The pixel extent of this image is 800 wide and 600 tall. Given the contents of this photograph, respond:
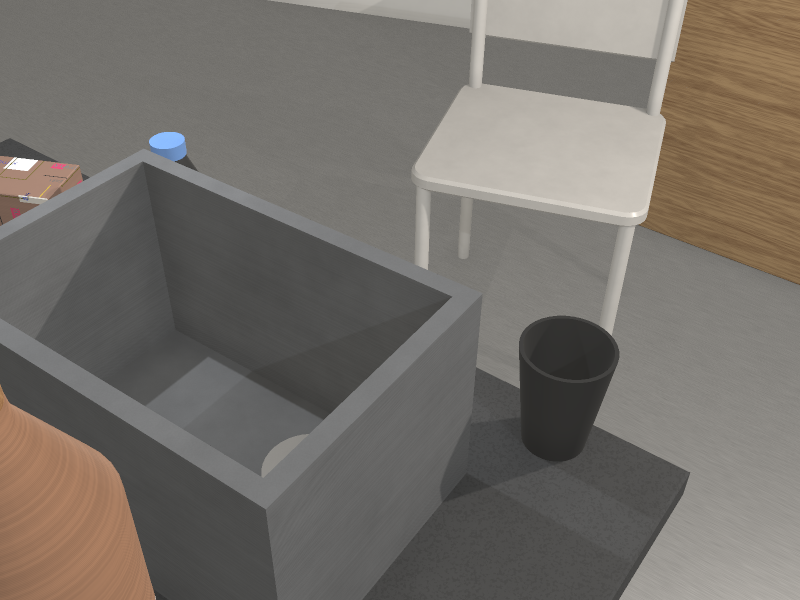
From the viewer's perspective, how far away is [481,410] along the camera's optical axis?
2.325 ft

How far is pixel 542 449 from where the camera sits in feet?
2.176

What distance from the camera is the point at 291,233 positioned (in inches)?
23.99

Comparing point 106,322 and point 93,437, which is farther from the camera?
point 106,322

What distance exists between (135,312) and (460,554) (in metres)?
0.324

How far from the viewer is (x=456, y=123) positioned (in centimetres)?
181.6

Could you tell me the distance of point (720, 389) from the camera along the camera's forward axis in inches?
74.28

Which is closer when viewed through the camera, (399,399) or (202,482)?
(202,482)

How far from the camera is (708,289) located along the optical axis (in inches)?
84.55

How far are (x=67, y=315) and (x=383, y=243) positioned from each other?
163.4 centimetres

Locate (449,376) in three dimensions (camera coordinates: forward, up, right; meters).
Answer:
(0.558, -0.048, 0.031)

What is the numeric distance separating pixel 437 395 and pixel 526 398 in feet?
0.368

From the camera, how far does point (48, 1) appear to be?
11.458 feet

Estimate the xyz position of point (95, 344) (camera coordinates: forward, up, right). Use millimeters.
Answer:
(699, -35, -238)

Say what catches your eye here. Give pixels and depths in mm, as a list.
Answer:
- cup [560, 401]: 618 mm

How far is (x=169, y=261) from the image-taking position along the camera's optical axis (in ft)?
2.365

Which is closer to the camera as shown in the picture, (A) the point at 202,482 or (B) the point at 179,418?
(A) the point at 202,482

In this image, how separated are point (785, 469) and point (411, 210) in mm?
1129
